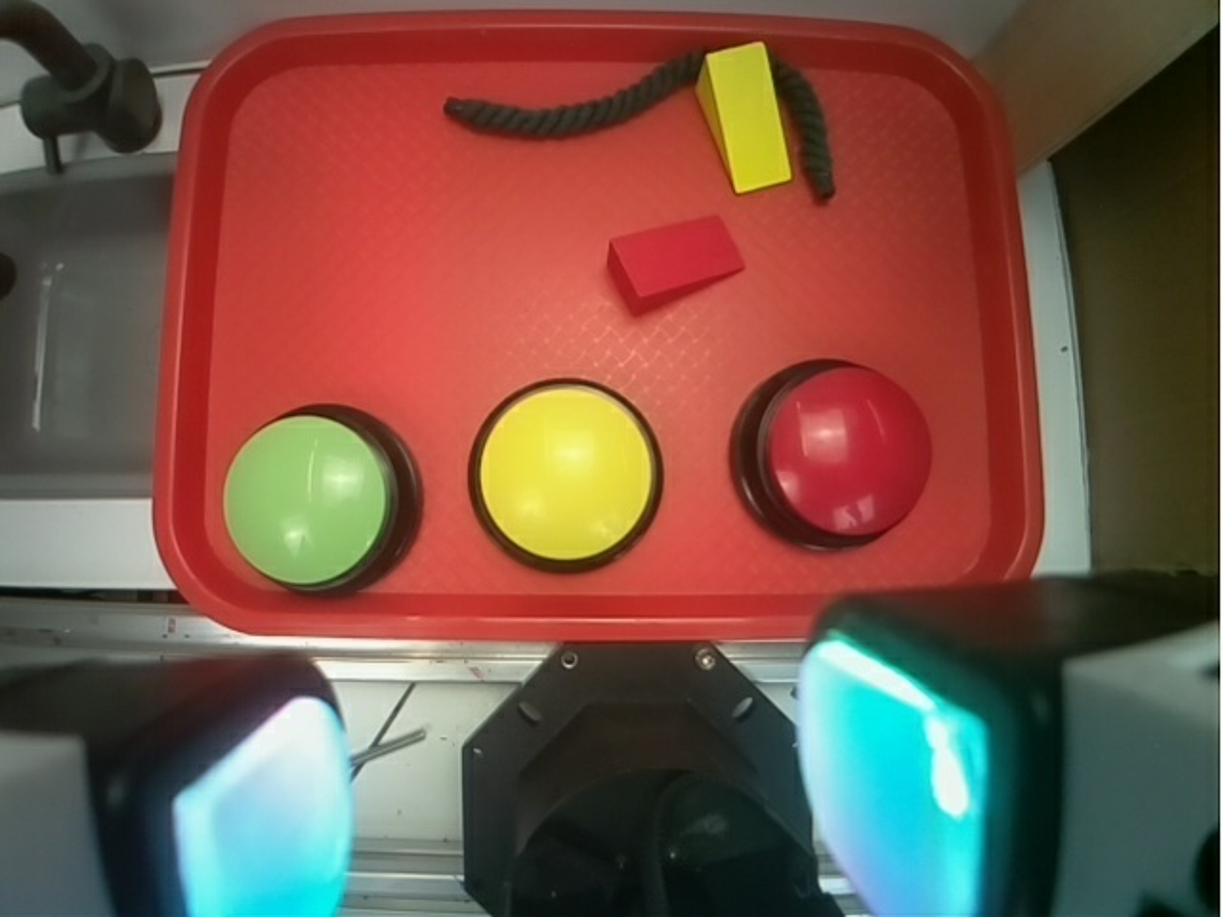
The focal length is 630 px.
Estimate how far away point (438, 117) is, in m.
0.303
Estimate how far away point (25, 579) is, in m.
0.287
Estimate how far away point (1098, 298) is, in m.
0.296
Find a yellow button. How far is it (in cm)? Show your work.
Position in the image: (566, 472)
Endpoints: (470, 476), (659, 476)
Span in pixels = 659 - 470 = 189 px
Physical span ≈ 7.9 cm
Distance from the camera = focal length · physical span / span in pixels = 630 · 7.9 / 189 = 26.3 cm
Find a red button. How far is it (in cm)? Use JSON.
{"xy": [835, 455], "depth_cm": 25.6}
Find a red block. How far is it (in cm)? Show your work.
Position in the image: (673, 258)
Endpoints: (660, 227), (688, 292)
Span in pixels = √((688 - 660)² + (292 - 227)²) = 71 px
Physical span ≈ 3.3 cm
Distance from the camera = focal length · physical span / span in pixels = 630 · 3.3 / 71 = 29.3 cm
